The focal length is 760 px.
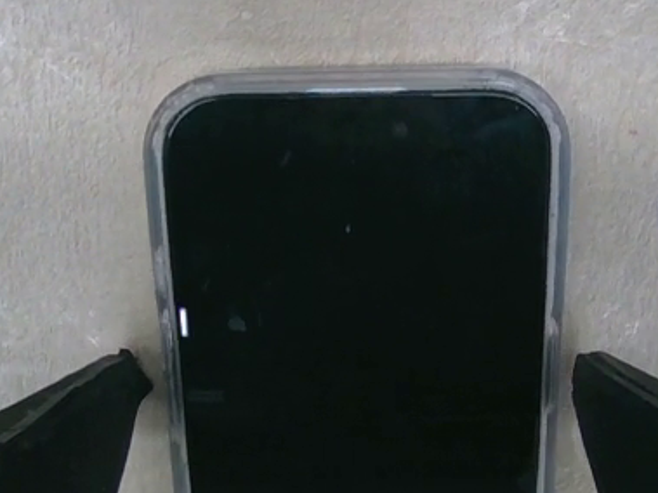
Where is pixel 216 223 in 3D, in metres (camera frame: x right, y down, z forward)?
(-0.021, -0.004, 0.140)

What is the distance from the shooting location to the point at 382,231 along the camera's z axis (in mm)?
140

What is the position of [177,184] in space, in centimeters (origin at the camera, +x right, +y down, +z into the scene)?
(-2.7, -1.1, 13.8)

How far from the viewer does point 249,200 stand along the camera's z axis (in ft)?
0.456

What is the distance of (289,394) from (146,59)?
70 mm

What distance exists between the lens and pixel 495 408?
152mm

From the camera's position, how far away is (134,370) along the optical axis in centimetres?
14.9

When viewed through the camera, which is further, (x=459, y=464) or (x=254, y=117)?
(x=459, y=464)

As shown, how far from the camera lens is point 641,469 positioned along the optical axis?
114 millimetres

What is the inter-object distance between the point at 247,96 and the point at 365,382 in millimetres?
60

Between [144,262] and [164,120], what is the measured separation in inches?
1.17

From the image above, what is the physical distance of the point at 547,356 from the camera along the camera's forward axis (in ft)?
0.495

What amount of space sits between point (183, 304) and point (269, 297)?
0.055 ft

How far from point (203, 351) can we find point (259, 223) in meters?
0.029

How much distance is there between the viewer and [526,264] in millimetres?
142

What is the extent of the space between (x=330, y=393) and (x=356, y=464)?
0.055ft

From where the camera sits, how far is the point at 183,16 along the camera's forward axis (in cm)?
13.8

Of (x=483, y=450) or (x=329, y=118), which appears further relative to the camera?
(x=483, y=450)

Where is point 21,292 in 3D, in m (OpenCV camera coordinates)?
(-0.061, 0.009, 0.154)

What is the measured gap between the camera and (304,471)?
156 mm
